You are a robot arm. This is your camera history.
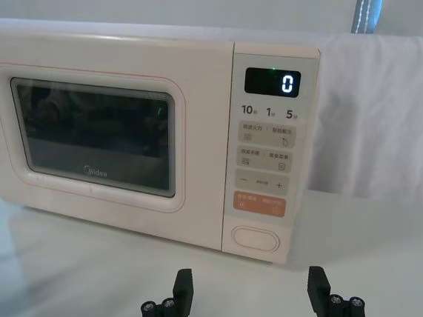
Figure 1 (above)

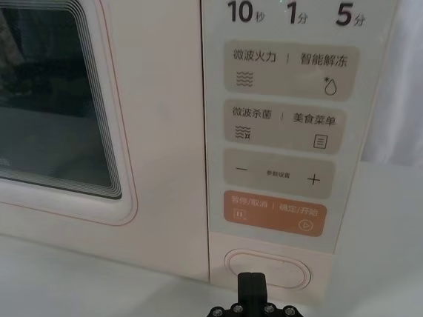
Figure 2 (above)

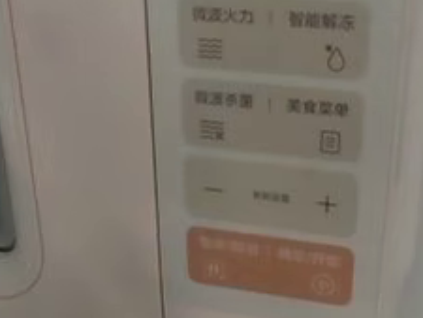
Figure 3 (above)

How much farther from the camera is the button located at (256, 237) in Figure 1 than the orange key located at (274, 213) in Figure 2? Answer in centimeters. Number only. 17.4
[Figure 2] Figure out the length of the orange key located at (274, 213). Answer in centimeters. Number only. 5.8
